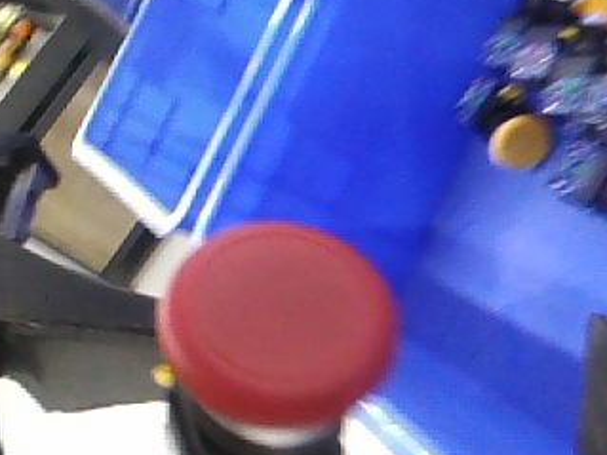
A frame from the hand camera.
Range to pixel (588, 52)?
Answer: 0.569 m
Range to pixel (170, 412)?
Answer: 0.180 m
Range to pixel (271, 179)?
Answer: 0.621 m
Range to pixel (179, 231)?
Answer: 0.656 m
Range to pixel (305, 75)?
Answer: 0.613 m
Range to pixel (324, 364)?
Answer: 0.145 m
